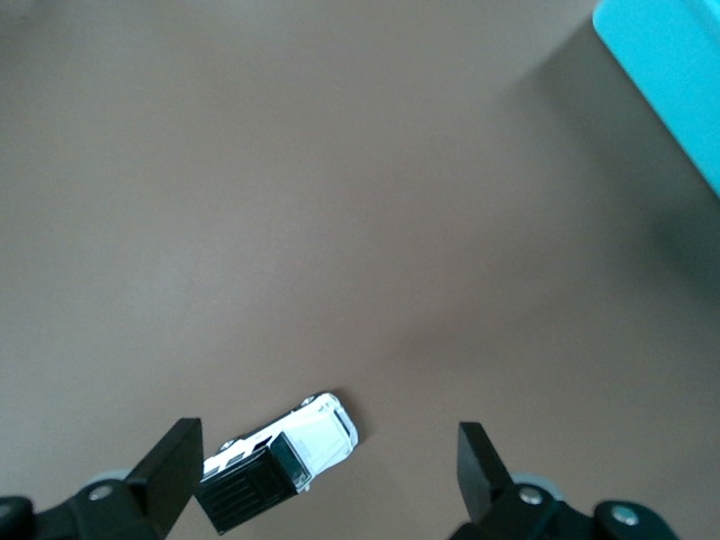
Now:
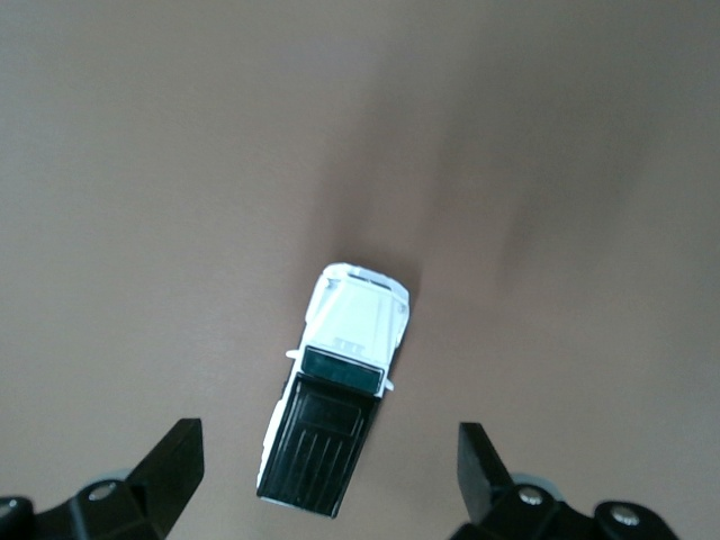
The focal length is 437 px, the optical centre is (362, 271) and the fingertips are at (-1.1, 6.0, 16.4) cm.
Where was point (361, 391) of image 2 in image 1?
[290, 481]
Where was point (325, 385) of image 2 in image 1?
[275, 463]
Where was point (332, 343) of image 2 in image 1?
[296, 441]
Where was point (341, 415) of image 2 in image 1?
[270, 486]
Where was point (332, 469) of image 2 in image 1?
[242, 509]
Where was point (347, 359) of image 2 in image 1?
[296, 455]
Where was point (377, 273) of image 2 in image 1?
[349, 420]
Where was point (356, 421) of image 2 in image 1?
[275, 495]
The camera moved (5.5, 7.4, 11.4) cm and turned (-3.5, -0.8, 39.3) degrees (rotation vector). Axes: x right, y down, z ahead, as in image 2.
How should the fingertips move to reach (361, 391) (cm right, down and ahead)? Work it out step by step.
Same point in image 1: (290, 481)
Lens distortion: small
Without the rotation = (290, 481) rotated by (3.5, 0.8, -39.3) degrees = (434, 447)
Parallax in x = 434 - 361 = 73 px
Pixels from centre = 434 - 362 = 72 px
Depth = (focal length * move right - pixels from centre * move ahead) / parallax = (437 * 5.5 - 72 * 11.4) / 73 = (2403.5 - 820.8) / 73 = 1582.7 / 73 = 21.7 cm
Right of the camera = (x - centre x) * depth / focal length = (361 - 362) * 21.7 / 437 = 0.0 cm
Down from the camera = (y - centre y) * depth / focal length = (391 - 271) * 21.7 / 437 = 6.0 cm
From the fingertips = (right, down, depth) - fingertips = (0.0, 6.0, 21.7) - (-1.1, 6.0, 16.4) = (1.1, 0.0, 5.3) cm
If I closed now, would that point be between the fingertips? no
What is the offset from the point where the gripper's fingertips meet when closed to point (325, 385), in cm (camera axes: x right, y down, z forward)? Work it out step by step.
Same point in image 1: (275, 463)
Lens distortion: small
Without the rotation = (275, 463) rotated by (3.5, 0.8, -39.3) degrees = (412, 443)
Parallax in x = 412 - 325 = 87 px
Pixels from centre = 412 - 362 = 50 px
Depth = (focal length * move right - pixels from centre * move ahead) / parallax = (437 * 5.5 - 50 * 11.4) / 87 = (2403.5 - 570) / 87 = 1833.5 / 87 = 21.1 cm
Right of the camera = (x - centre x) * depth / focal length = (325 - 362) * 21.1 / 437 = -1.8 cm
Down from the camera = (y - centre y) * depth / focal length = (385 - 271) * 21.1 / 437 = 5.5 cm
From the fingertips = (right, down, depth) - fingertips = (-1.8, 5.5, 21.1) - (-1.1, 6.0, 16.4) = (-0.7, -0.5, 4.7) cm
If I closed now, would that point be between the fingertips? no
